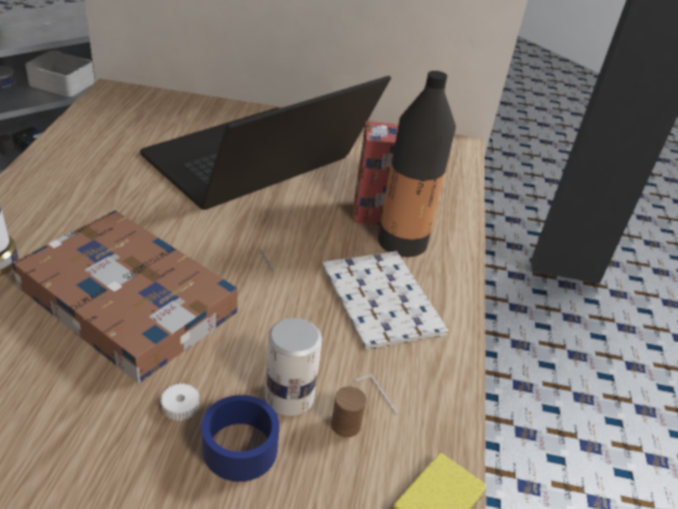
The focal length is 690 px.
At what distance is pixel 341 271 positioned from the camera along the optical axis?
3.707 feet

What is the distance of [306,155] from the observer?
1308 mm

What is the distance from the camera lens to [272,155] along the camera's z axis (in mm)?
1222

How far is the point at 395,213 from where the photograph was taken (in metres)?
1.15

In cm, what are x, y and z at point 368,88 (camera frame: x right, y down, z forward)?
(5.2, -29.5, 123.7)

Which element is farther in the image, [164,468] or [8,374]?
[8,374]

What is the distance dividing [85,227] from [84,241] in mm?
36

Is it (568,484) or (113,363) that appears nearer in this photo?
(113,363)

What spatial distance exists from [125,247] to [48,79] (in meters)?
1.15

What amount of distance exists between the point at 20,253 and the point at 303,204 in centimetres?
50.0

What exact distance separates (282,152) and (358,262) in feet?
0.83

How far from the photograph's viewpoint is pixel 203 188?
4.172 ft

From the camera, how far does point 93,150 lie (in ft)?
4.46

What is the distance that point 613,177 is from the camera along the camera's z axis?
2.18 metres

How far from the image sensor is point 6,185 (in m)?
1.23

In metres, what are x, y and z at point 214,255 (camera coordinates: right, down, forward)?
(-0.208, 0.001, 1.143)
